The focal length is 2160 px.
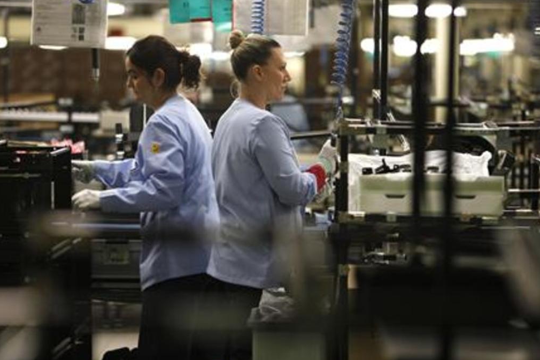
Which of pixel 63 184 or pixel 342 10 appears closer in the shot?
pixel 63 184

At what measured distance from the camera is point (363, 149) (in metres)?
17.3

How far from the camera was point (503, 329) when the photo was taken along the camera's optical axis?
14.8ft

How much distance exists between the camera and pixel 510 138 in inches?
364

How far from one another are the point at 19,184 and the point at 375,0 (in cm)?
325

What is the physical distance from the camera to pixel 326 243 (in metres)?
4.97

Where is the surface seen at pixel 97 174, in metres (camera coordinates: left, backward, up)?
(0.70, -8.79, 0.02)

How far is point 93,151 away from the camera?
67.4 ft

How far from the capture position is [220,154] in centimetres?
815

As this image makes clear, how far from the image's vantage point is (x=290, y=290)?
853 cm

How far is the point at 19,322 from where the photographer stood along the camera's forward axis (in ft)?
17.4

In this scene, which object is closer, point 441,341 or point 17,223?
point 441,341

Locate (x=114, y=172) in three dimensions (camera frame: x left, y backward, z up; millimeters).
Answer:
(630, -8749, 30)

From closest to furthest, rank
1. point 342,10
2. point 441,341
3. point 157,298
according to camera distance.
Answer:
1. point 441,341
2. point 157,298
3. point 342,10

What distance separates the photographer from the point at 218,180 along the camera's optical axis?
814 centimetres

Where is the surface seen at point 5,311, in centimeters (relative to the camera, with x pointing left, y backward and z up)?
(57, -463, -28)

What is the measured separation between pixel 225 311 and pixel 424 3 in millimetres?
3631

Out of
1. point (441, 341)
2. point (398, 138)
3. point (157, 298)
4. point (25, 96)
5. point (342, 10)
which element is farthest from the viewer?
point (25, 96)

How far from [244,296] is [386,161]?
1.47 m

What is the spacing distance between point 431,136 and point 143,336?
5.05 ft

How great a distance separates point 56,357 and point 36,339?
8.30ft

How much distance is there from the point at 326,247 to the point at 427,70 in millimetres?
1275

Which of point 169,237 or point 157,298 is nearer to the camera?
point 169,237
